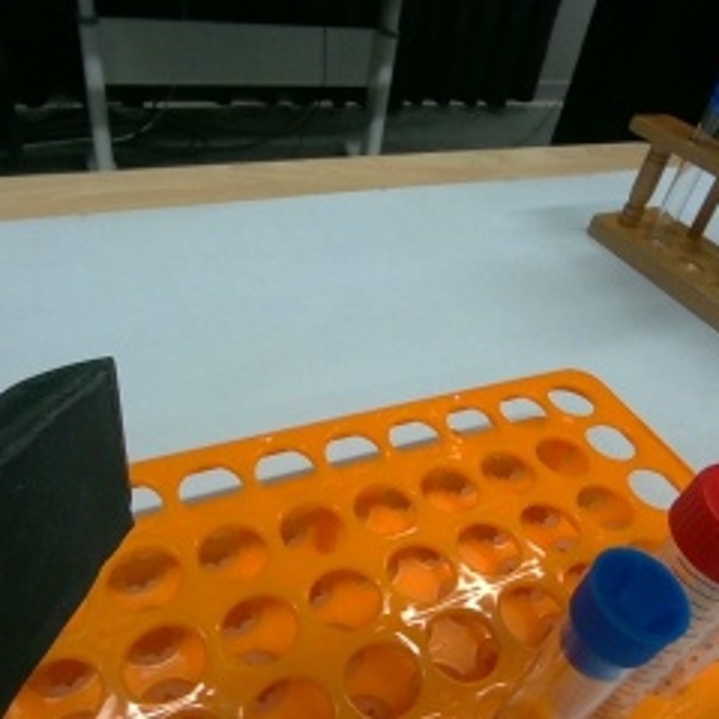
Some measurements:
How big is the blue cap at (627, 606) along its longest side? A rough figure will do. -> approx. 2 cm
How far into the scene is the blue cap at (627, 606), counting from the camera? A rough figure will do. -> approx. 10 cm
